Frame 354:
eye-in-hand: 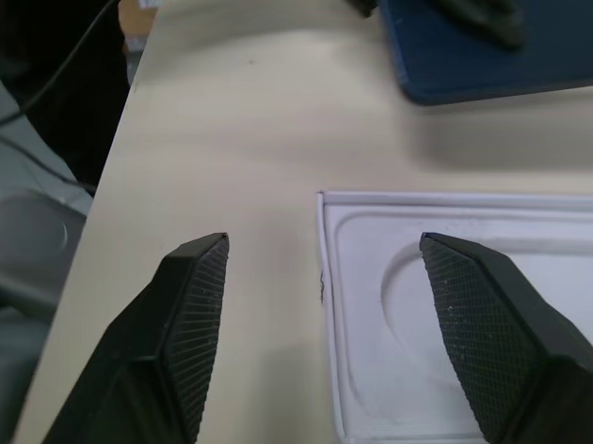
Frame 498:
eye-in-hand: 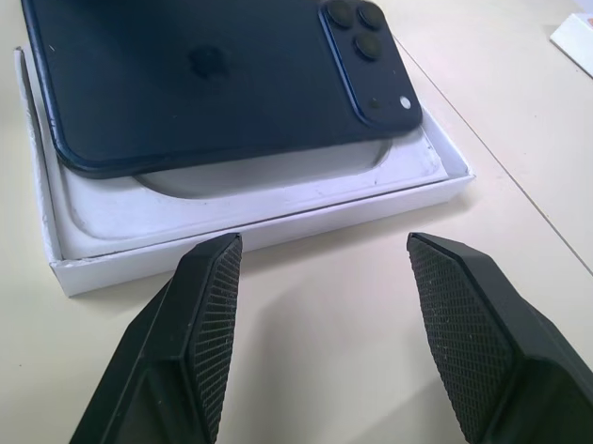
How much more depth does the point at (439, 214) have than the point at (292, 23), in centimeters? around 3.0 centimeters
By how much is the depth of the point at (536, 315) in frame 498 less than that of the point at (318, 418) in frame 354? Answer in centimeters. 6.0 centimeters
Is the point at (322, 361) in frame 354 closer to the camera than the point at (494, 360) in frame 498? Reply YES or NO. NO
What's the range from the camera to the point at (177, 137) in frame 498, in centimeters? around 12.8 centimeters
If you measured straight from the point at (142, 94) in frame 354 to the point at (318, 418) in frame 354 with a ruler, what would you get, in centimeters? around 19.8 centimeters
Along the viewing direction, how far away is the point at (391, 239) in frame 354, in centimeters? around 16.3 centimeters
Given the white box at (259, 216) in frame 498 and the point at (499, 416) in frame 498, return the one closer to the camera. the point at (499, 416) in frame 498
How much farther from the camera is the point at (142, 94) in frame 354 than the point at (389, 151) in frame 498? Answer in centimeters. 3.5 centimeters
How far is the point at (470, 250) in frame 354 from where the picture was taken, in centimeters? around 8.0 centimeters
